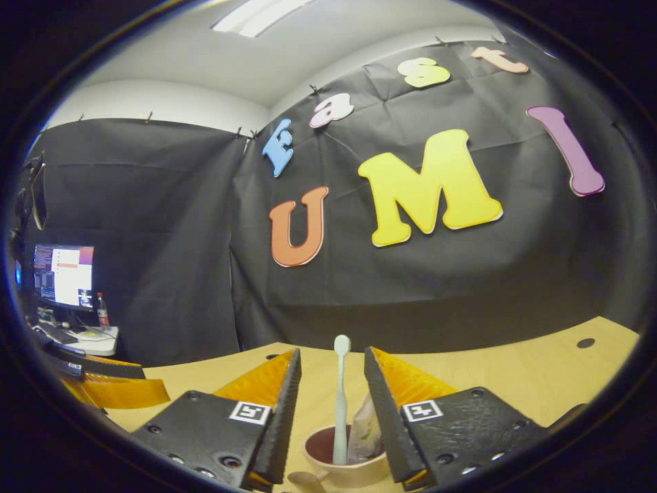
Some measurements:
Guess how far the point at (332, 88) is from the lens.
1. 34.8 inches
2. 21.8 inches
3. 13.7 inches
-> 1.
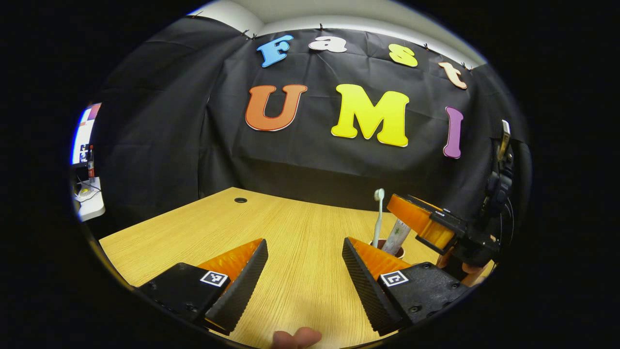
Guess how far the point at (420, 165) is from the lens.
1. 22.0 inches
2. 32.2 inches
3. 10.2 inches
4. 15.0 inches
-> 1.
